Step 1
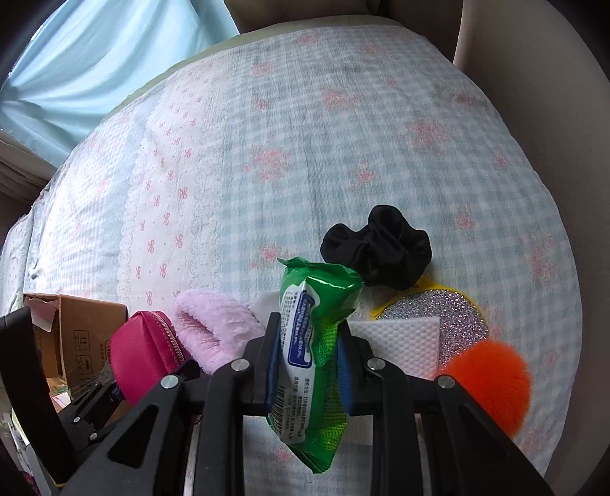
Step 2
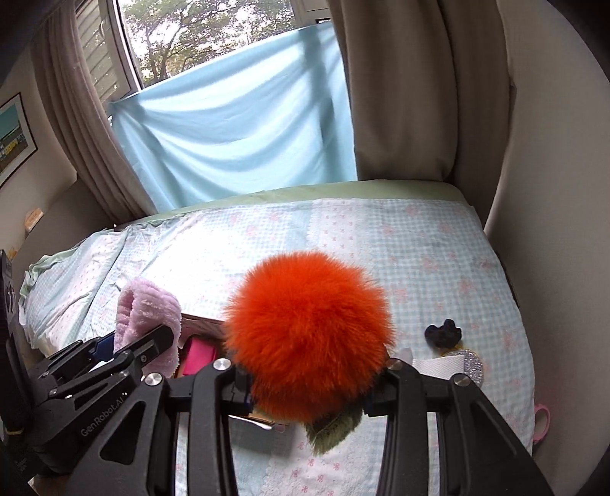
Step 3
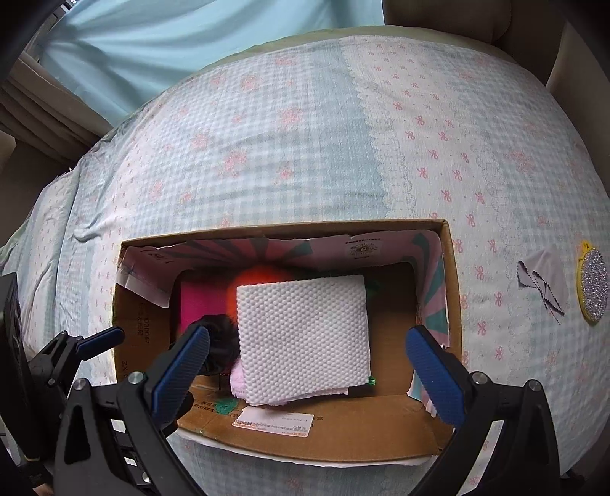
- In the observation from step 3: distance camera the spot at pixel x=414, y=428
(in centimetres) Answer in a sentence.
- That's 13.3 cm.
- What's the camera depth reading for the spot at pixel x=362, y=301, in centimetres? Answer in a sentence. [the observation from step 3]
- It's 19.1 cm away.
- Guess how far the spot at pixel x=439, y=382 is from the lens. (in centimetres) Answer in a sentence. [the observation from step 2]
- The spot at pixel x=439, y=382 sits about 6.9 cm away.
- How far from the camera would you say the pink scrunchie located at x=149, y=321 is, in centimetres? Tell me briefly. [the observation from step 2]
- Roughly 13.6 cm from the viewpoint.
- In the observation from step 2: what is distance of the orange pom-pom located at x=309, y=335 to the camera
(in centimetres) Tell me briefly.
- Roughly 7.2 cm.
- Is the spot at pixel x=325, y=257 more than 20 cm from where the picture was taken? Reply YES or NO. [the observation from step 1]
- NO
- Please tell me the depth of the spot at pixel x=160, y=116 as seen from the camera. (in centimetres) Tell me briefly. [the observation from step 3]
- Approximately 42.3 cm.
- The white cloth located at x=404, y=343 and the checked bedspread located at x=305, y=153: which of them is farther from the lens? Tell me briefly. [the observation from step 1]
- Probably the checked bedspread.
